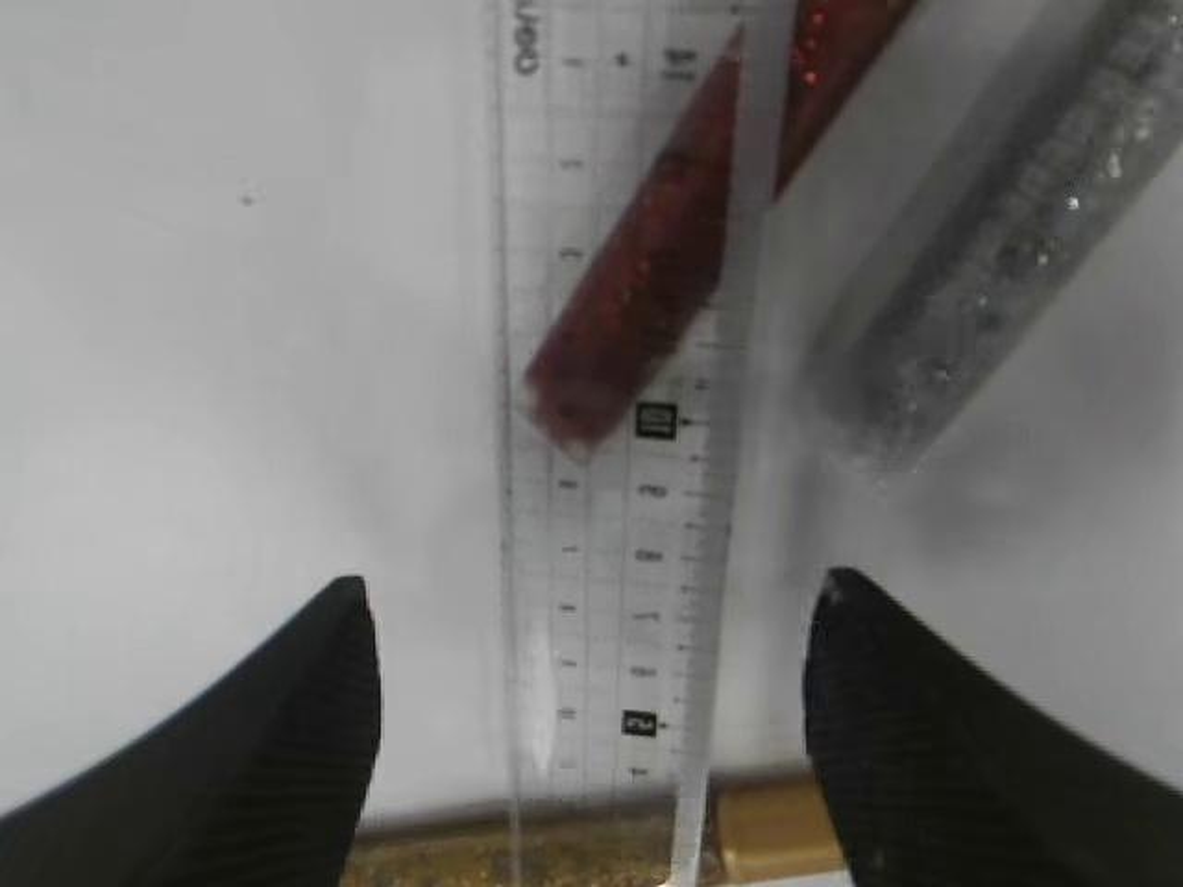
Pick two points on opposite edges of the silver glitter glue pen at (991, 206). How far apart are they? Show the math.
Real span ≈ 1.9 cm
Endpoints: (939, 163), (1073, 274)
Apparent span = √((1073 - 939)² + (274 - 163)²) = 174 px
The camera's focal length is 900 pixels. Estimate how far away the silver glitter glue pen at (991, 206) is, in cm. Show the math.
Distance = focal length × real span / apparent span = 900 × 1.9 / 174 = 9.8 cm
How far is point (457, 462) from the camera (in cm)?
13.4
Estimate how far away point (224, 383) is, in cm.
13.3
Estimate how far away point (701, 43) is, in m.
0.091
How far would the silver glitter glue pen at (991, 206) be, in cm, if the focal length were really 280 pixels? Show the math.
Distance = focal length × real span / apparent span = 280 × 1.9 / 174 = 3.1 cm
